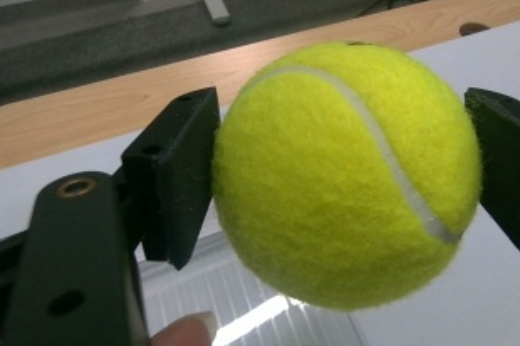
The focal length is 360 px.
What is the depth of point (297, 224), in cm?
8.0
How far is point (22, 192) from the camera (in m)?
0.28
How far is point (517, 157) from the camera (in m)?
0.09
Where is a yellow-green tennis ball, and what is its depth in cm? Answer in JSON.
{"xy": [348, 158], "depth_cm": 7.7}
